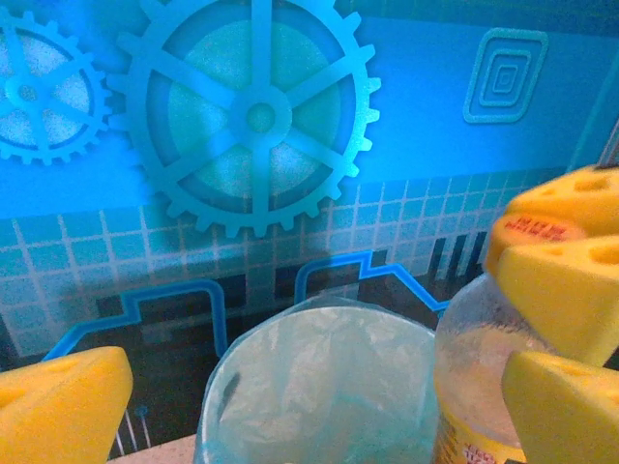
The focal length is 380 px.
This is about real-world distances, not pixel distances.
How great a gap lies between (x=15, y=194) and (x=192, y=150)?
166 millimetres

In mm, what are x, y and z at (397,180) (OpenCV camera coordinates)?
(118, -69, 508)

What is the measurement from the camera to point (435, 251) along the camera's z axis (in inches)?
23.78

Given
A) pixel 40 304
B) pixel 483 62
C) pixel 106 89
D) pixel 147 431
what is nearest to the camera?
pixel 106 89

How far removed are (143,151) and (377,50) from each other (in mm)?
271

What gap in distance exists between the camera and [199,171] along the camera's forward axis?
0.403 meters

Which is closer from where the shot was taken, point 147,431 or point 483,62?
point 483,62

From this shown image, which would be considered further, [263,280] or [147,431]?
[147,431]

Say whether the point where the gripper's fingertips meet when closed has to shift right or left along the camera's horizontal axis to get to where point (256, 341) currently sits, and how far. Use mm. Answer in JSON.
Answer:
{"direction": "left", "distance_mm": 55}

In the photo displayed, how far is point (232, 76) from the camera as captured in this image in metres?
0.370

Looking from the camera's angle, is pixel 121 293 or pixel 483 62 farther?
pixel 483 62

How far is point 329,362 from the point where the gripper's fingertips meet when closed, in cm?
35.6

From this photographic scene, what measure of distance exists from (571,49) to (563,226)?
20.55 inches

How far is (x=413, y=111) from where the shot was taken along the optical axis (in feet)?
1.528

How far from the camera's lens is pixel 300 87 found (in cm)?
40.0

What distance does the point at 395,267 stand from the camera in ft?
1.924

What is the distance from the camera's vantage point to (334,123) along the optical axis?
435mm

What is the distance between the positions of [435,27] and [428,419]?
42.7 centimetres

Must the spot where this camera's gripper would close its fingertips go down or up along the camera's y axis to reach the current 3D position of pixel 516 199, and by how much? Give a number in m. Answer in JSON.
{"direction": "up", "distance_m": 0.047}

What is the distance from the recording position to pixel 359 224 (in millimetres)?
520

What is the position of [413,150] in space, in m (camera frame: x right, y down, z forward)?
(0.137, -0.107, 0.494)

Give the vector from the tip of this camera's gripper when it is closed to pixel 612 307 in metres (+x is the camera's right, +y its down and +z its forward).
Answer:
(0.076, -0.015, 0.002)

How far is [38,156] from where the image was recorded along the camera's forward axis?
13.35 inches

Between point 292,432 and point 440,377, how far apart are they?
0.275 metres

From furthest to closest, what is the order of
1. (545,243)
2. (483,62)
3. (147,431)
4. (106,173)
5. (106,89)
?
(147,431)
(483,62)
(106,173)
(106,89)
(545,243)

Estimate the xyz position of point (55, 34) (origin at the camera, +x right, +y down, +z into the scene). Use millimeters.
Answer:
(-207, -161, 304)

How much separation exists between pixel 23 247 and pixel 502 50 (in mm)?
589
